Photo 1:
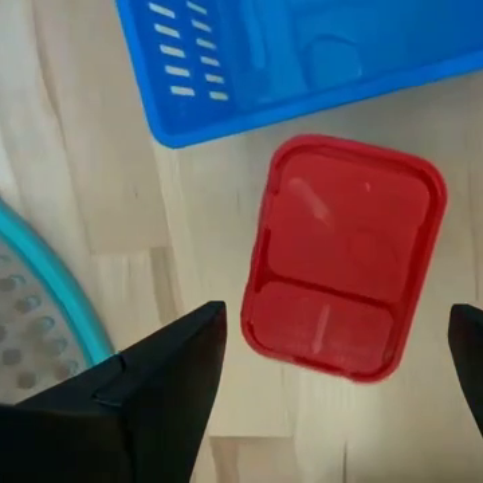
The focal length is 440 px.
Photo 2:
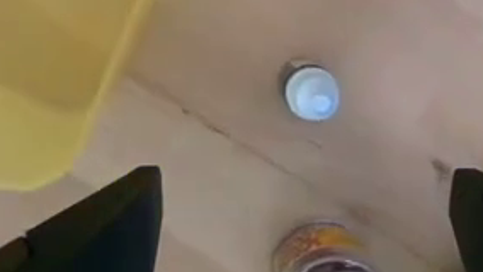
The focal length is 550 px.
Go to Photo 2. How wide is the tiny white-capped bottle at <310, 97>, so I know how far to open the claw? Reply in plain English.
In reality, the tiny white-capped bottle at <310, 97> is 0.8 in wide.

